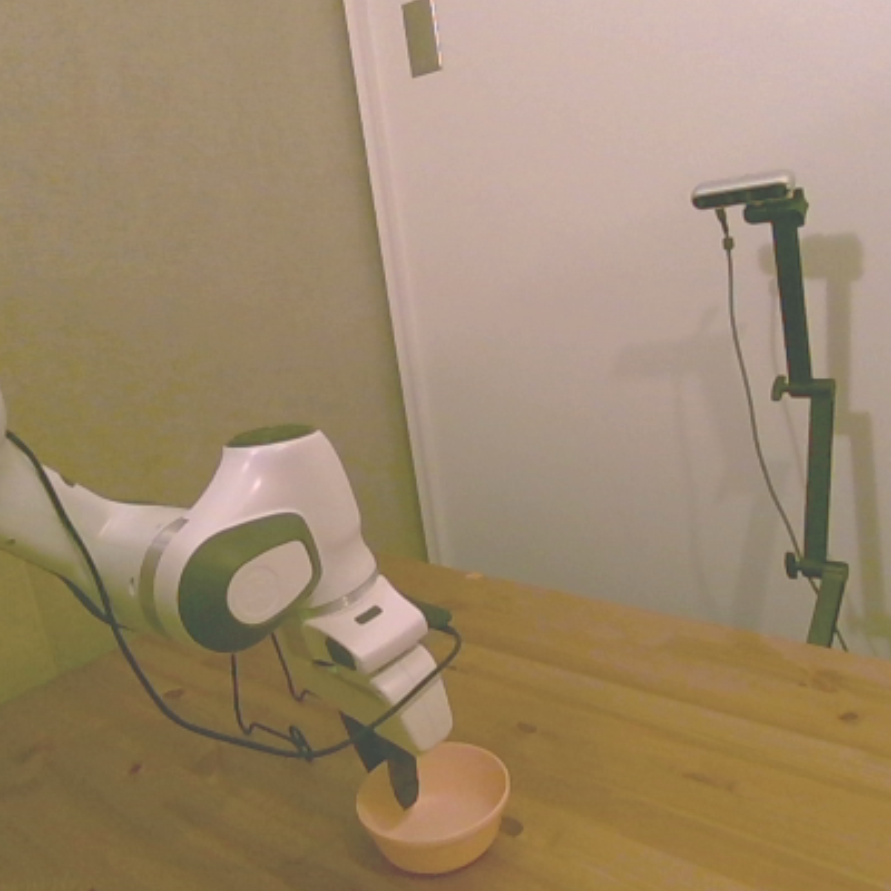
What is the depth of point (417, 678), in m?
0.642
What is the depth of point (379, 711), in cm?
67.0
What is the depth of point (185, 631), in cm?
56.6
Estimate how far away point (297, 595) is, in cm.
60.2
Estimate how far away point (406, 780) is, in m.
0.728
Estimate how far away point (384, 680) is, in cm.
63.1
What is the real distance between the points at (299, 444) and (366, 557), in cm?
11.0
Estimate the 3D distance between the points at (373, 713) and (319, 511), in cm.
17.3
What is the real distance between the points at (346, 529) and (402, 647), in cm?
9.6
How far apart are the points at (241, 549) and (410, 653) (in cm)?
15.8
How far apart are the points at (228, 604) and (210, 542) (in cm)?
4.2
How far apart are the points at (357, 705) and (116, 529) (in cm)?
23.3
